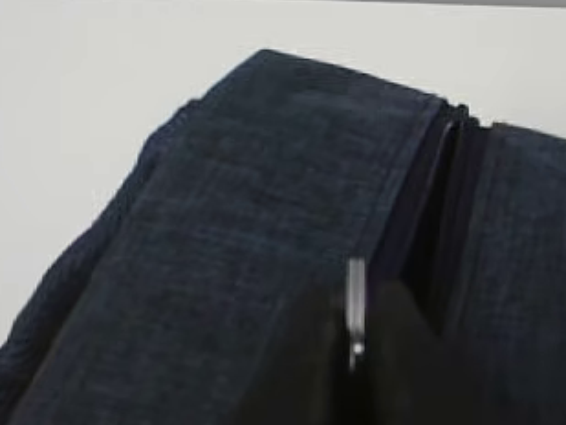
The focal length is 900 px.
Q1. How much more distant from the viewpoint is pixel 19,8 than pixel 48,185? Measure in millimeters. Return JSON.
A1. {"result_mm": 79}

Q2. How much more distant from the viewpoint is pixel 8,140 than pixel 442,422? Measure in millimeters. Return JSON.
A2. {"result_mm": 389}

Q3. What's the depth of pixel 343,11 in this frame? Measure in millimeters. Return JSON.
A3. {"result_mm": 473}

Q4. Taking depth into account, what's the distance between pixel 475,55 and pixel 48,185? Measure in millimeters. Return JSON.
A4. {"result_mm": 219}

